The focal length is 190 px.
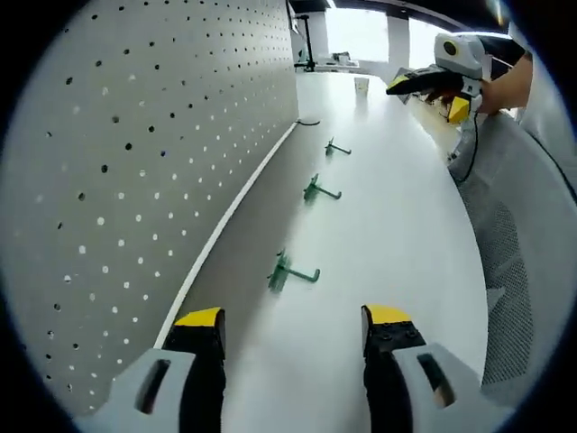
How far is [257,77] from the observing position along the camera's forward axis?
0.233m

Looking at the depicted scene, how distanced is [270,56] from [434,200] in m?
0.365

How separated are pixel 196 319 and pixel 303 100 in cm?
73.5

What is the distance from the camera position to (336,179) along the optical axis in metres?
0.279

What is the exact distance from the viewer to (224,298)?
6.90 inches

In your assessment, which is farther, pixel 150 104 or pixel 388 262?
pixel 388 262

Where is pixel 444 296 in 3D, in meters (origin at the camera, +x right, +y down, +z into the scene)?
(0.163, 0.081, 0.143)

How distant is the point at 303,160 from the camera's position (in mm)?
323

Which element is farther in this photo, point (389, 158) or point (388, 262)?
point (389, 158)

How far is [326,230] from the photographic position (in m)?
0.219

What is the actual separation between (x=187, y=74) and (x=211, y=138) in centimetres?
8.1

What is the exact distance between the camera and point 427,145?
1.119 feet

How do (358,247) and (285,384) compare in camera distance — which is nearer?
(285,384)

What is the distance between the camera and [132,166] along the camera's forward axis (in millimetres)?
104

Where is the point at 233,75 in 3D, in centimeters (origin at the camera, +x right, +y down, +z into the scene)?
(-7.4, -18.4, 18.2)

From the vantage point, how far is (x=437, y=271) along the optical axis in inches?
6.40

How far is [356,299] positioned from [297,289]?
0.192 feet

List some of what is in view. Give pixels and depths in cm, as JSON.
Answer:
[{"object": "white table", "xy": [397, 234], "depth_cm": 20.2}, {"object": "large grey pegboard", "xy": [136, 162], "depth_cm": 10.7}]
